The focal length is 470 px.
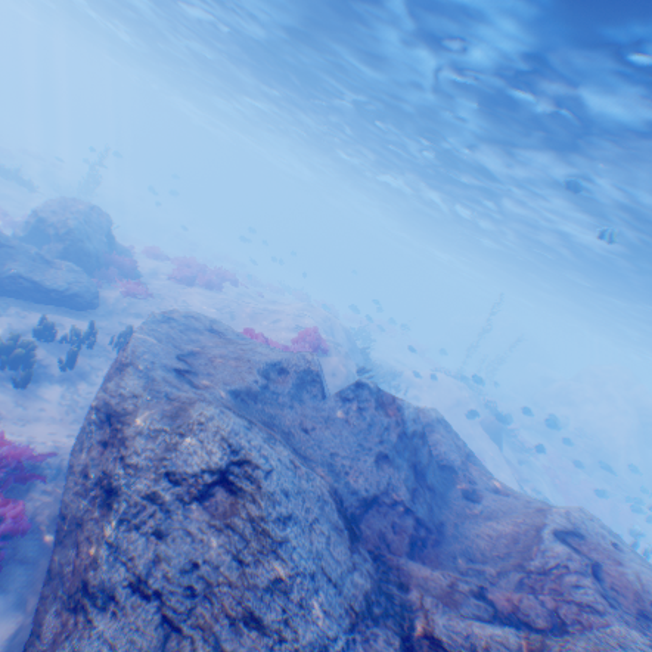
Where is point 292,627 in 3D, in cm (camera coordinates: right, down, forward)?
(-37, 310, 502)

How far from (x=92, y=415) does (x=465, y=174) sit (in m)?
21.9

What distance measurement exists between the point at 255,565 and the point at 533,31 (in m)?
12.4

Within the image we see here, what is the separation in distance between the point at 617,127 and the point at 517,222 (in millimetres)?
14836

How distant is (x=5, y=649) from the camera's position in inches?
218

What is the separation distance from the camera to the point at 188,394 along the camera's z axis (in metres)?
7.06

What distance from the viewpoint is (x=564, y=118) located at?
46.2 ft

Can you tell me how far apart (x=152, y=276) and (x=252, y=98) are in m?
18.5

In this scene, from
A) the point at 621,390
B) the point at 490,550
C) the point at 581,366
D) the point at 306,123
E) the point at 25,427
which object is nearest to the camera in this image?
the point at 490,550

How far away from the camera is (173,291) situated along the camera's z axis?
19347 millimetres

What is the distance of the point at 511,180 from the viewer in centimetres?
2152

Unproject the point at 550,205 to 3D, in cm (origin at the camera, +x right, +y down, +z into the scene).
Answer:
(1008, -550, 2197)

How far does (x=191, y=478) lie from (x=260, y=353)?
4130 mm

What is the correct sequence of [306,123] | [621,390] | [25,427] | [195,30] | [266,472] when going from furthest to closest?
[621,390], [306,123], [195,30], [25,427], [266,472]

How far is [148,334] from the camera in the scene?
915 cm

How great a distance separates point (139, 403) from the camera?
7073mm

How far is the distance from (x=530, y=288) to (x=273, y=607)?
161 feet

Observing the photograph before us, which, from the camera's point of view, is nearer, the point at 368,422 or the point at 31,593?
the point at 31,593

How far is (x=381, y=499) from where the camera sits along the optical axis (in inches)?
314

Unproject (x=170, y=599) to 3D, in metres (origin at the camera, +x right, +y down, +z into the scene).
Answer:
(-1.69, 2.92, 5.09)

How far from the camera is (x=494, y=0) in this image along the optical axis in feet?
34.9

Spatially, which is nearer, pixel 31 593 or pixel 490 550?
pixel 31 593

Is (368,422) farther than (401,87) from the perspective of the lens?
No
